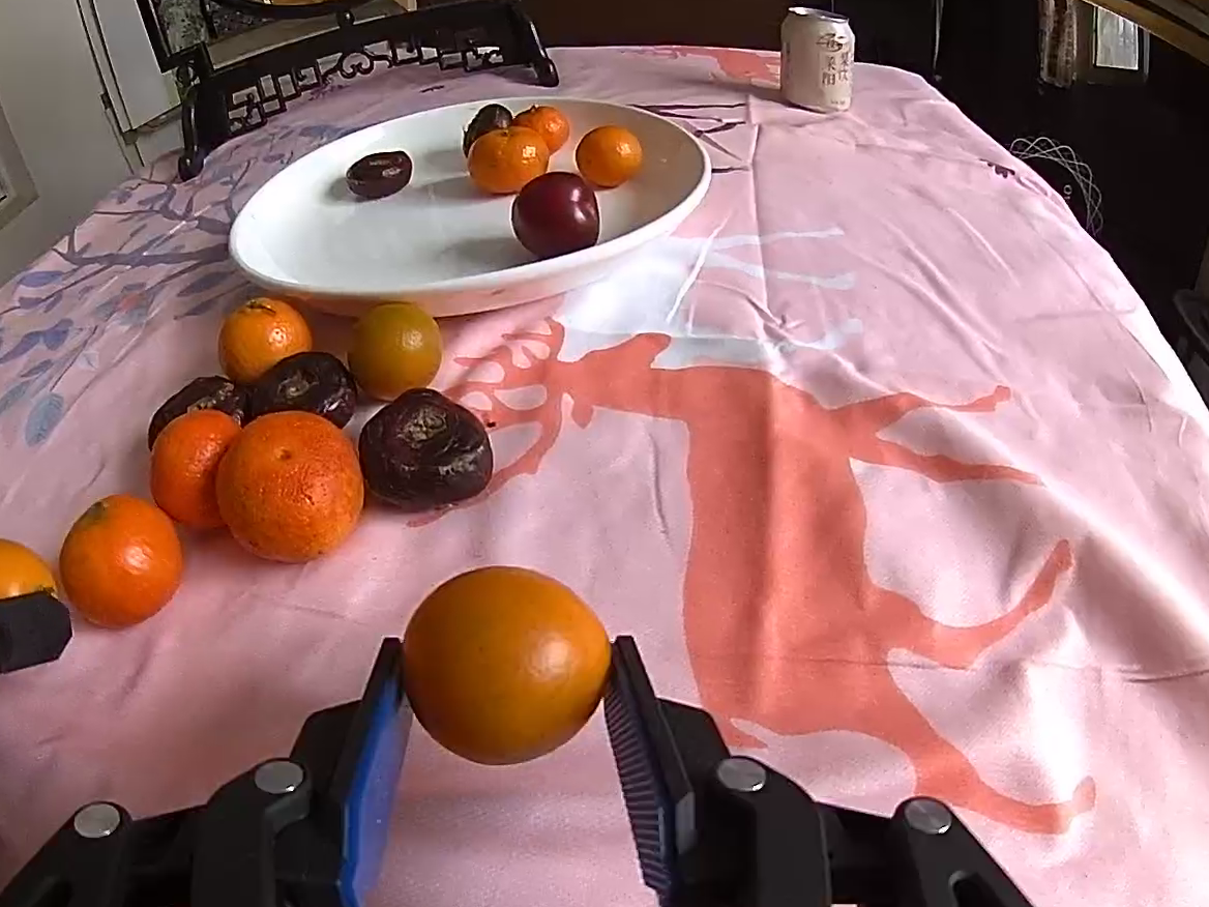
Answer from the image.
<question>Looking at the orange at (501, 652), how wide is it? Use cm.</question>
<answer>Maybe 3.6 centimetres.</answer>
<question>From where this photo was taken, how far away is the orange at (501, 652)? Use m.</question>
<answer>0.102 metres.</answer>
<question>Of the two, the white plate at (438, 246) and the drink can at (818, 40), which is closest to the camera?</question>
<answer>Closer: the white plate</answer>
